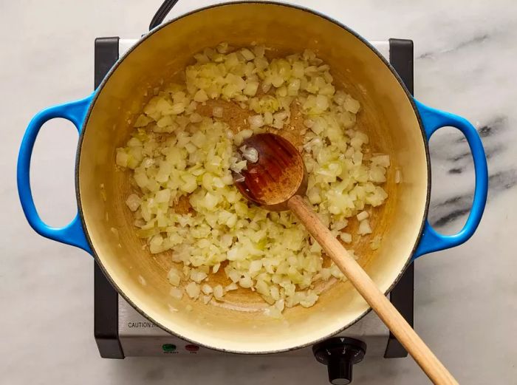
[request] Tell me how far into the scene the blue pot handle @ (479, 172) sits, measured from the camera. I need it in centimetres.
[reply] That's 66 cm.
